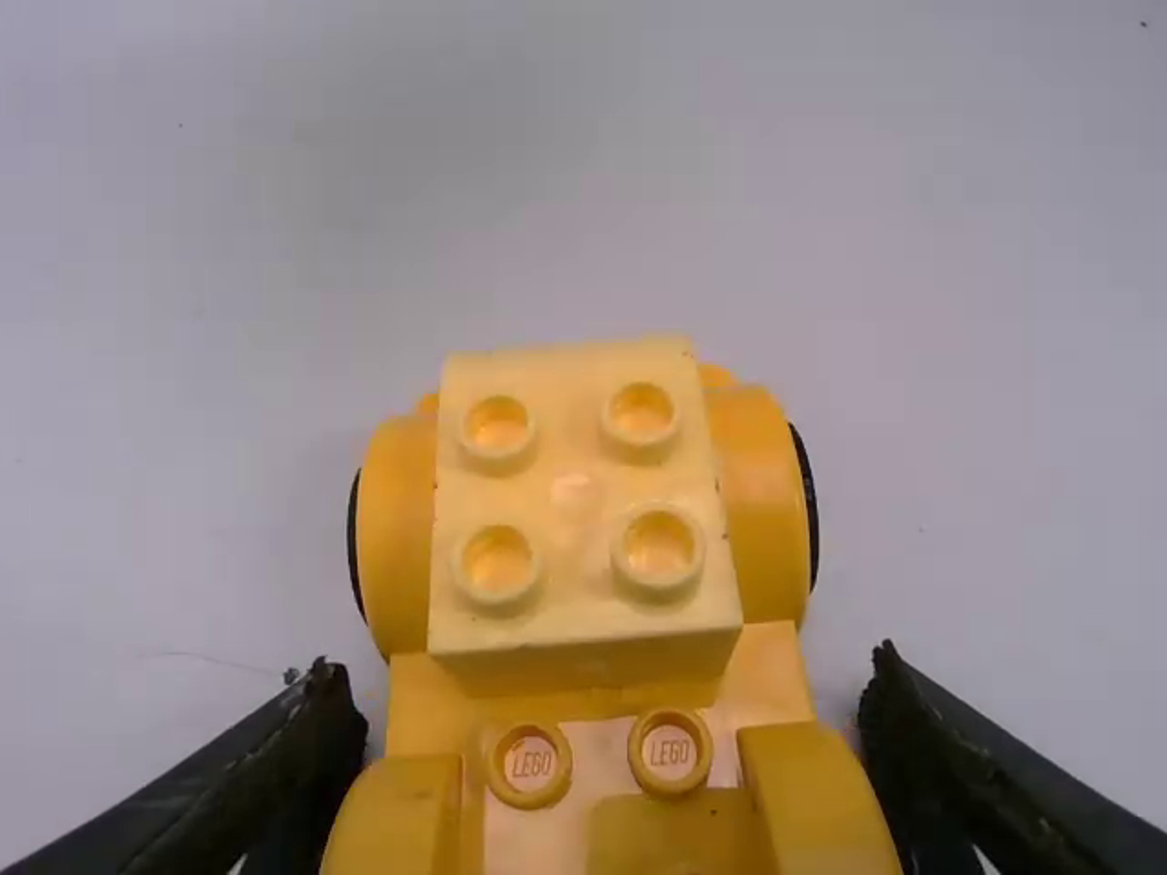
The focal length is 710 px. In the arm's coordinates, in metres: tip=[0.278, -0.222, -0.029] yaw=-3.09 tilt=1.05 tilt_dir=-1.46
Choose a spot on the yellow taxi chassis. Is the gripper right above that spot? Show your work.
Yellow taxi chassis: pixel (764, 493)
Where the gripper would land: (602, 702)
Error right in the picture ~ 0.022 m
Error up in the picture ~ 0.020 m
Picture right, in the arm's axes = (cos(yaw), sin(yaw)) = (cos(-3.09), sin(-3.09)) = (-0.999, -0.052)
Picture up, in the arm's axes = (-sin(yaw), cos(yaw)) = (0.052, -0.999)
Move = error right * picture right + error up * picture up = 0.022 * (-0.999, -0.052) + 0.020 * (0.052, -0.999) = (-0.021, -0.021) m
New position = tip + move = (0.278, -0.222) + (-0.021, -0.021) = (0.257, -0.243) m
Length of the move = sqrt((-0.021)**2 + (-0.021)**2) = 0.030 m
Lined up (within 0.02 m)? 0.030 >= 0.02, so no
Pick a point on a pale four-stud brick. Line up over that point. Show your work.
Pale four-stud brick: pixel (575, 489)
Where the gripper would land: (602, 702)
Error right in the picture ~ 0.001 m
Error up in the picture ~ 0.015 m
Picture right, in the arm's axes = (cos(yaw), sin(yaw)) = (cos(-3.09), sin(-3.09)) = (-0.999, -0.052)
Picture up, in the arm's axes = (-sin(yaw), cos(yaw)) = (0.052, -0.999)
Move = error right * picture right + error up * picture up = 0.001 * (-0.999, -0.052) + 0.015 * (0.052, -0.999) = (0.000, -0.015) m
New position = tip + move = (0.278, -0.222) + (0.000, -0.015) = (0.278, -0.237) m
Length of the move = sqrt(0.000**2 + (-0.015)**2) = 0.015 m
Already lined up (within 0.02 m)? 0.015 < 0.02, so yes
